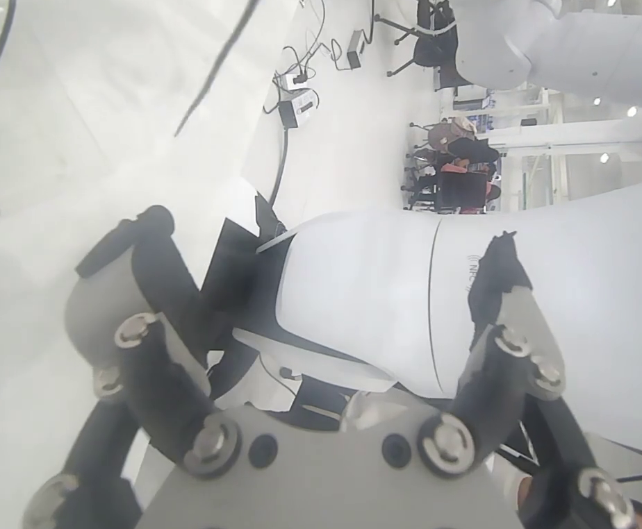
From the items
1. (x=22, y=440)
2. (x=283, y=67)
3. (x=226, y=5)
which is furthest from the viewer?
(x=283, y=67)

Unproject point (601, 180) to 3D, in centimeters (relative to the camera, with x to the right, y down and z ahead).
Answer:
(344.0, -103.8, 349.2)

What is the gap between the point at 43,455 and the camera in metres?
0.240

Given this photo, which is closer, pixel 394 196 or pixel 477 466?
pixel 477 466

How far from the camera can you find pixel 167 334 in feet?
0.279

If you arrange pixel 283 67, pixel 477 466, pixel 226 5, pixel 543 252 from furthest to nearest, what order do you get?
pixel 283 67 > pixel 226 5 > pixel 543 252 > pixel 477 466

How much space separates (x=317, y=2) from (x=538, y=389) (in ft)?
7.115

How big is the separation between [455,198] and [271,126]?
246.4cm

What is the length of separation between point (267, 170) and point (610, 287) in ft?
4.573

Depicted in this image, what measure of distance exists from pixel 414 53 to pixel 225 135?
3206 millimetres

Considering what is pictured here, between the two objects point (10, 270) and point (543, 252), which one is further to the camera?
point (543, 252)

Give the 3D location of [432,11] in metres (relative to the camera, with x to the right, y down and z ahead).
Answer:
(1.010, -2.290, 2.485)

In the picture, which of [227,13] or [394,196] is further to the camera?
[394,196]

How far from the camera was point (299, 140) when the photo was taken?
1626 mm

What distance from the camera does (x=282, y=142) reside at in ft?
4.969

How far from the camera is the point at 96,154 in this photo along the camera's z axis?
9.18 inches

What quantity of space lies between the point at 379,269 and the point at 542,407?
0.259m

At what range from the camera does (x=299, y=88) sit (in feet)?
4.970

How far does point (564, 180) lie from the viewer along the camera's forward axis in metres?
3.683

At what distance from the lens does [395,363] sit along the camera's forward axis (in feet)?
1.082

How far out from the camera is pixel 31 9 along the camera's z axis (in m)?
0.187

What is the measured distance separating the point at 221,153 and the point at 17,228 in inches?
7.24

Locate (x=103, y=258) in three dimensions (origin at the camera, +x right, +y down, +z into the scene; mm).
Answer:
(-60, -3, 90)
